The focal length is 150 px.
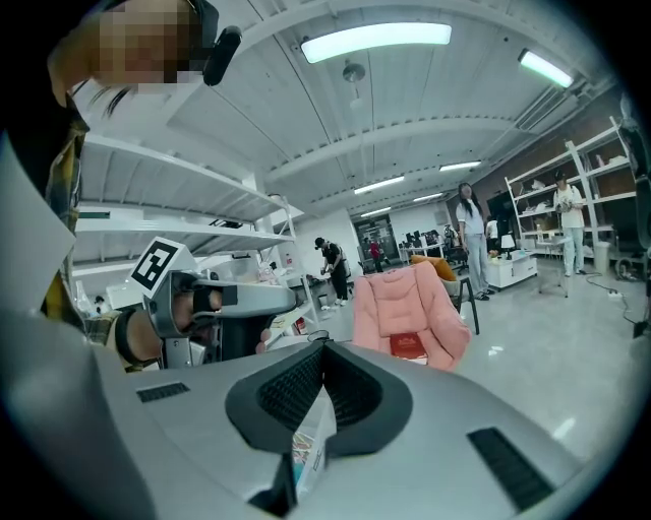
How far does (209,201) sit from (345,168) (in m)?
2.834

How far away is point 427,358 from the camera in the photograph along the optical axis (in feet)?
2.070

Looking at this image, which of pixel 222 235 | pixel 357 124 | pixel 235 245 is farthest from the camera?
pixel 357 124

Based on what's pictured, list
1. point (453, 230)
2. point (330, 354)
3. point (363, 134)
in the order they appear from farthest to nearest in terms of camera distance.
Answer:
point (453, 230) → point (363, 134) → point (330, 354)

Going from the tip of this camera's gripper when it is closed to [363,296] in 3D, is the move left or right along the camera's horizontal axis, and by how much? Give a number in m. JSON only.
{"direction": "right", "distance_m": 0.295}

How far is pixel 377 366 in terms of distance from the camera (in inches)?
2.87

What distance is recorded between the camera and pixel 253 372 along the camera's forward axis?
0.065 meters

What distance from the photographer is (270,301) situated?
0.478 feet

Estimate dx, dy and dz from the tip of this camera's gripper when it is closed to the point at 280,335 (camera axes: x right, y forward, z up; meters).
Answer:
(-0.654, 1.959, -0.979)

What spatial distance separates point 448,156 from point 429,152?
2.497ft

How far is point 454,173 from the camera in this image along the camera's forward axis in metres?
3.647

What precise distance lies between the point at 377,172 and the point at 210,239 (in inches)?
154.56

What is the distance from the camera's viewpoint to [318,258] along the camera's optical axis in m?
5.443

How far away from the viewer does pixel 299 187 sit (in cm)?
339.0

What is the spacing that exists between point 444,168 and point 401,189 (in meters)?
1.904

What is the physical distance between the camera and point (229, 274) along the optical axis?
1039mm

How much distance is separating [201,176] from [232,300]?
1200 millimetres

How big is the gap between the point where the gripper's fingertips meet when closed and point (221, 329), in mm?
121

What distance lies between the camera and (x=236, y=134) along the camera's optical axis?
1453 millimetres

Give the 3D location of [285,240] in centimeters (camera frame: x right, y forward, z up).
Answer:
(-46.0, 170.0, 27.8)

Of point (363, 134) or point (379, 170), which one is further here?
point (379, 170)

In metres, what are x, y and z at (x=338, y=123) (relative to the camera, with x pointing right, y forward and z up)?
(0.175, 1.726, 2.013)

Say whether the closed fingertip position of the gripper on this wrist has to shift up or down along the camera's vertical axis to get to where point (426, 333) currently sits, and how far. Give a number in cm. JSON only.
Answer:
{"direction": "down", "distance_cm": 39.4}

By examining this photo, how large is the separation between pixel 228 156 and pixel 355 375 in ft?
8.209

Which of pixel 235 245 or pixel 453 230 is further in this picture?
pixel 453 230

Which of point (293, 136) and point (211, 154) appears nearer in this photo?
point (211, 154)

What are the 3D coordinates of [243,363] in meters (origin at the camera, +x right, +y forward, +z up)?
(-0.047, 0.072, -0.056)
